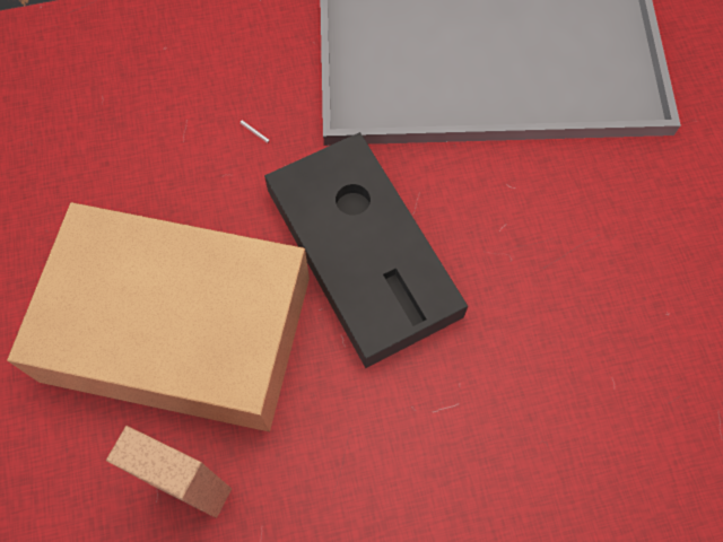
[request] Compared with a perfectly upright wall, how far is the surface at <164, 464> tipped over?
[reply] about 90°
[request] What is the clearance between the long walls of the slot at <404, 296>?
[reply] about 1.2 cm
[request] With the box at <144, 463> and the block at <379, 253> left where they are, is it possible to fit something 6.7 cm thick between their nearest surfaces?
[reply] yes
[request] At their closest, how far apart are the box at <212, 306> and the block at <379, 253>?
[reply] about 0.5 cm
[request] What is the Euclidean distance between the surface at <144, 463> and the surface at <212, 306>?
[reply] about 13.2 cm
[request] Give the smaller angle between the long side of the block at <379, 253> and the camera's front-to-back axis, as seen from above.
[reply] about 29°
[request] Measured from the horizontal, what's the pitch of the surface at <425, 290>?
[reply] about 0°
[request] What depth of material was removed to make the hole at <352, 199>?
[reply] about 1.5 cm
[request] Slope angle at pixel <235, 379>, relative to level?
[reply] about 0°
